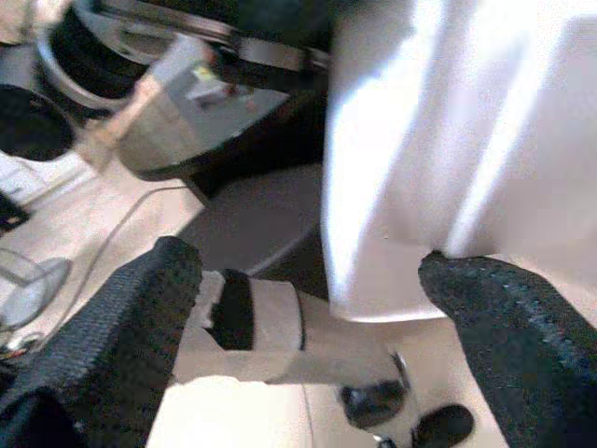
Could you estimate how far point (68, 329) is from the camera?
61 mm

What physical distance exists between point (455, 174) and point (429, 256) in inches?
1.08

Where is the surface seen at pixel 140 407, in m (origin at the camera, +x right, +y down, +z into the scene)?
(-0.028, 0.032, 0.064)

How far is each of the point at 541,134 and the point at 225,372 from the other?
0.976ft

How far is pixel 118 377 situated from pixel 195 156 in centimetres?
87.0

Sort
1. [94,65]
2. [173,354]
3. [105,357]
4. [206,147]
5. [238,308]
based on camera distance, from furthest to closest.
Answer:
[206,147], [238,308], [94,65], [173,354], [105,357]

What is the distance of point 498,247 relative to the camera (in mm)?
87

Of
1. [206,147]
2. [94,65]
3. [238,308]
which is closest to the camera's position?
[94,65]

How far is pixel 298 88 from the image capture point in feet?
0.404

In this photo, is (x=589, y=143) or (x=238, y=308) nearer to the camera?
(x=589, y=143)

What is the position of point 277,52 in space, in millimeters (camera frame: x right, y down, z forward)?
(-7, -51, 112)

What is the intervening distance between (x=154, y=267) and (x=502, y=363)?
7.2cm

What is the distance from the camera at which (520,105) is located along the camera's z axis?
0.247 feet

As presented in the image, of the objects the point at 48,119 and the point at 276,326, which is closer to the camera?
the point at 48,119

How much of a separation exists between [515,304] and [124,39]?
0.829ft

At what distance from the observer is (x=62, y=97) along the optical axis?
25.5 cm

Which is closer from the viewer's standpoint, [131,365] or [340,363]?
[131,365]

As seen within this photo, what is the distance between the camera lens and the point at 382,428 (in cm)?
48.0

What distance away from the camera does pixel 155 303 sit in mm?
73

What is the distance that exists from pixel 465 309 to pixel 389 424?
46.9 centimetres

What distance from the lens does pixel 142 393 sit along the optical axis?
0.065m

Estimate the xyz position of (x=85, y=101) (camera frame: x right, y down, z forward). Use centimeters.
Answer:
(-15.1, -8.4, 25.9)

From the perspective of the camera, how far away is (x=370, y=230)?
10.2cm
